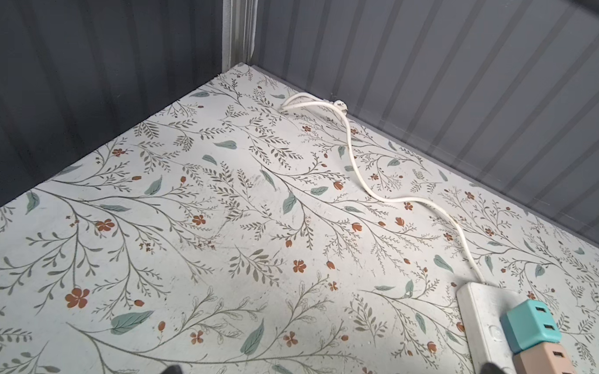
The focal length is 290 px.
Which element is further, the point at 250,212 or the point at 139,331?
the point at 250,212

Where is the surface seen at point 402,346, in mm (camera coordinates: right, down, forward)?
(114, 165, 303)

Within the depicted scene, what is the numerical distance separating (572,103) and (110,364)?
2.217ft

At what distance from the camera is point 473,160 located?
1.841 feet

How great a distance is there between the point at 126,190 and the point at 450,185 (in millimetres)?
497

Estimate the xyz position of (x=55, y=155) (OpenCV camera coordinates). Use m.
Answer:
(-0.296, -0.033, 0.402)

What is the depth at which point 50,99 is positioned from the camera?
372mm

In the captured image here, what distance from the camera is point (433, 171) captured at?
20.83 inches

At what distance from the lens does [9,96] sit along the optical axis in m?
0.336

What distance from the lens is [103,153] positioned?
0.396m

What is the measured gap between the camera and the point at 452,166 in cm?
58.9

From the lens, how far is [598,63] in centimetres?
40.3

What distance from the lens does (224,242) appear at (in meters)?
0.346

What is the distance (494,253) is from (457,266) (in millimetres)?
83

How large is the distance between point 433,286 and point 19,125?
504 mm

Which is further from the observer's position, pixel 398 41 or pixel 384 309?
pixel 398 41

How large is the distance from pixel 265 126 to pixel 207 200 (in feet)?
0.573

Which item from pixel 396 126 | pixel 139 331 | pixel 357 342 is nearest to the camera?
pixel 139 331

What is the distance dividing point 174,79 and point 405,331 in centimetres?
51.1

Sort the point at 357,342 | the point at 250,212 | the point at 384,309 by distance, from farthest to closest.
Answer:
the point at 250,212, the point at 384,309, the point at 357,342

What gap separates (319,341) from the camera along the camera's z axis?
0.292 m

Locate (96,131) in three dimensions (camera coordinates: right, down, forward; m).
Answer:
(-0.273, -0.068, 0.442)

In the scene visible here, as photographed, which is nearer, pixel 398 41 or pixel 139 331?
pixel 139 331
